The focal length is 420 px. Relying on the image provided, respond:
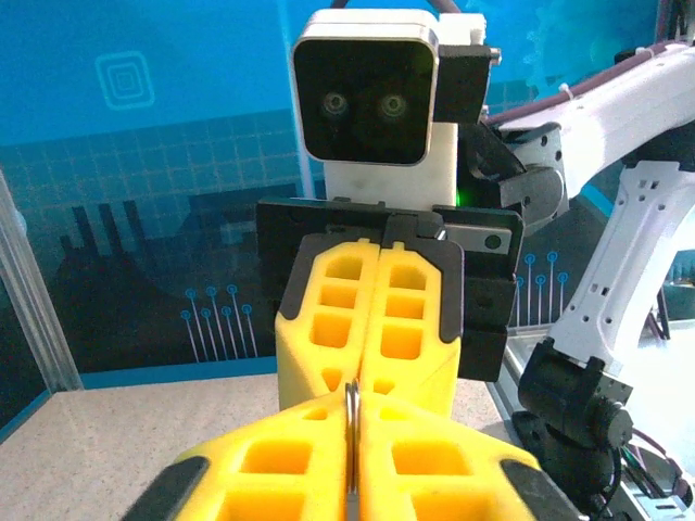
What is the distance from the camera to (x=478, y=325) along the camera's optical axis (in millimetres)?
164

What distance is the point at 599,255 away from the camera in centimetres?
38.9

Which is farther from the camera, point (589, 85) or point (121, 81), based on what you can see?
point (121, 81)

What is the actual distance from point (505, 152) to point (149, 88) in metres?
0.564

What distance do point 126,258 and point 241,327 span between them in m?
0.223

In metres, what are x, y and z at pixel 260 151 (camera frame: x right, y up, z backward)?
(-0.133, 0.165, -0.643)

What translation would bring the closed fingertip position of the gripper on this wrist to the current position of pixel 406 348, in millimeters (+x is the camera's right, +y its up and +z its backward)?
(15, 10, -20)

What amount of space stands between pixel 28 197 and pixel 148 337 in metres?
0.296

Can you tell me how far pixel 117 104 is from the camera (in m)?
0.623

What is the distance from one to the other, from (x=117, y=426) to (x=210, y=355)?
0.616ft

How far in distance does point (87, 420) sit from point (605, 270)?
71.3 centimetres

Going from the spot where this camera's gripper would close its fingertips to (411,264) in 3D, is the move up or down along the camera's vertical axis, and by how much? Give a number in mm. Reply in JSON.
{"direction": "up", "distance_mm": 33}

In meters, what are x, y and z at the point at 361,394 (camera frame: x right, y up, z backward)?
(0.003, -0.028, -0.087)

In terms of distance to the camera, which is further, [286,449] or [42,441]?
[42,441]

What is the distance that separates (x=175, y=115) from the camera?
0.628 meters

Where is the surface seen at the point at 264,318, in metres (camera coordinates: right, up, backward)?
(-0.144, -0.102, -0.736)

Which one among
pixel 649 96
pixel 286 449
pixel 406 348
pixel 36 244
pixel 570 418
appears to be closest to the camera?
pixel 286 449

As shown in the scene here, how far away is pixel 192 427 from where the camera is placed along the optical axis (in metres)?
0.588

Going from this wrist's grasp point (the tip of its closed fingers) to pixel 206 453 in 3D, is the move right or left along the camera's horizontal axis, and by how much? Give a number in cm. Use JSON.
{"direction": "left", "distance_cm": 2.3}

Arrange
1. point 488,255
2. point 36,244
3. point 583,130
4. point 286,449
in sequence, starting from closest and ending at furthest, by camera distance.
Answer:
point 286,449 < point 488,255 < point 583,130 < point 36,244

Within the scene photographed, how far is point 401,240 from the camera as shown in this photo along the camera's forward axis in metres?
0.137

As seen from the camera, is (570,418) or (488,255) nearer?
(488,255)

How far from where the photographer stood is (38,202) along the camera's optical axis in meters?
0.673

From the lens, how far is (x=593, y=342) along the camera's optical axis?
1.221 ft

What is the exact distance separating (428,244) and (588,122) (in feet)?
0.708

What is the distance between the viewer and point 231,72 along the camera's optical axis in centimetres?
60.5

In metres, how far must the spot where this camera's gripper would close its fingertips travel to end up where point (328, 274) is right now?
0.048
